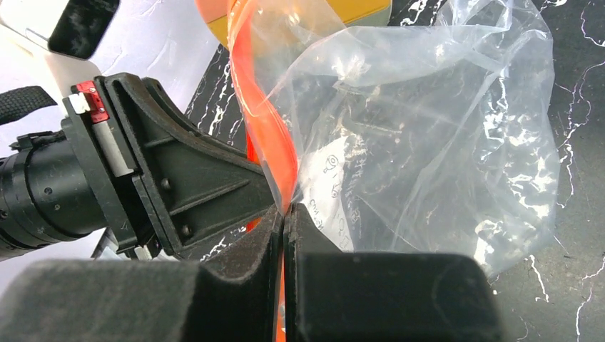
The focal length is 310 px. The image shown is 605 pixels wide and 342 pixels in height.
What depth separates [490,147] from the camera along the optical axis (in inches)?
13.77

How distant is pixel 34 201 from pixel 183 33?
1.839 ft

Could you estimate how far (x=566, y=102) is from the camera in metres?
0.34

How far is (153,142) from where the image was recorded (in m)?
0.17

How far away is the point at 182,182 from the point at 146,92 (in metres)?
0.05

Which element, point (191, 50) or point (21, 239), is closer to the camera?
point (21, 239)

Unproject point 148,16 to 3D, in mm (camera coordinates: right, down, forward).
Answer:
(-282, -290, 561)

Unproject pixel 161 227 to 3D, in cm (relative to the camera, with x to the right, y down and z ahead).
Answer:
(-7.7, 2.9, 16.9)

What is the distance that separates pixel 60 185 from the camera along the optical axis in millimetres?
161

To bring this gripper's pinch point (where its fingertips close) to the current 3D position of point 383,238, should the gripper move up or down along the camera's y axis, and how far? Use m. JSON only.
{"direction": "down", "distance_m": 0.058}

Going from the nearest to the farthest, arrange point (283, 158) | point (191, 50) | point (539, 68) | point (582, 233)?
1. point (283, 158)
2. point (582, 233)
3. point (539, 68)
4. point (191, 50)

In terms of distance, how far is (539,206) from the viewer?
0.31m

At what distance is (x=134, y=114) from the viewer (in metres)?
0.16

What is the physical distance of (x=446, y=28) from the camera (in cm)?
40.1

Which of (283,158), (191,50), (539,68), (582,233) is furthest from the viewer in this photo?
(191,50)

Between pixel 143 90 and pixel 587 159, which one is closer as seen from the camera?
pixel 143 90

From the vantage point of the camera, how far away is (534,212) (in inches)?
12.38

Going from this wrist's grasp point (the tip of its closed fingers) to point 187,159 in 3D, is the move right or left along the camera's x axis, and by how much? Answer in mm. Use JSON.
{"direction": "left", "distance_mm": 58}

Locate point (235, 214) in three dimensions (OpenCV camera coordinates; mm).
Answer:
(-41, 25, 191)

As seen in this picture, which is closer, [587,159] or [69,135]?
[69,135]

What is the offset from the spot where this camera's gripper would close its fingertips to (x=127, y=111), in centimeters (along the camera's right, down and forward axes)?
(-8.1, -4.9, 0.6)

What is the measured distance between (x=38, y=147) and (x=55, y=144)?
0.01 meters

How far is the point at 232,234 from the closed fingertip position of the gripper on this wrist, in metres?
0.36

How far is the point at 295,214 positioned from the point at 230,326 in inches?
2.98

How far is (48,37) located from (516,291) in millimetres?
413

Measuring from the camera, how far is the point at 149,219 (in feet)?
0.57

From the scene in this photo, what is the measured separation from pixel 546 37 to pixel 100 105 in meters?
0.46
